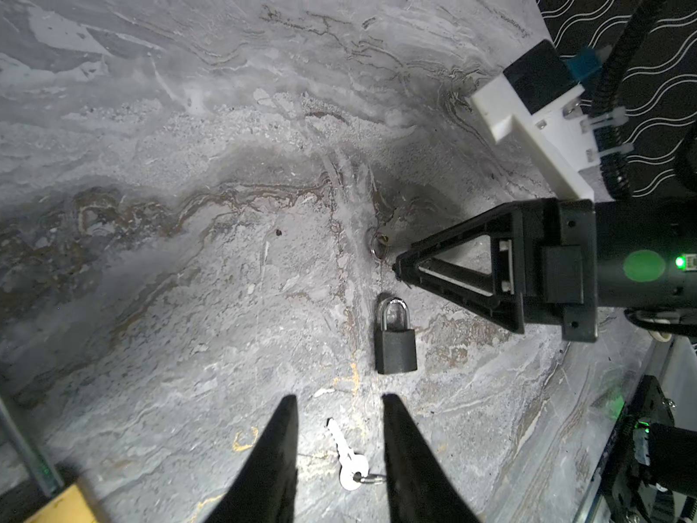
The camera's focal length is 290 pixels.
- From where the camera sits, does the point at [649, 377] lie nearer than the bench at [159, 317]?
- no
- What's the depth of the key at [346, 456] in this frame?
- around 0.198 meters
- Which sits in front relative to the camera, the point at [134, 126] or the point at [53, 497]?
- the point at [53, 497]
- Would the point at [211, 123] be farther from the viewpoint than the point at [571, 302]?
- yes
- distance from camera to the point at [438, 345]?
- around 0.252 meters
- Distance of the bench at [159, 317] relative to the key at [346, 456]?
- around 0.141 meters
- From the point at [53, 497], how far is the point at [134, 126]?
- around 0.169 meters
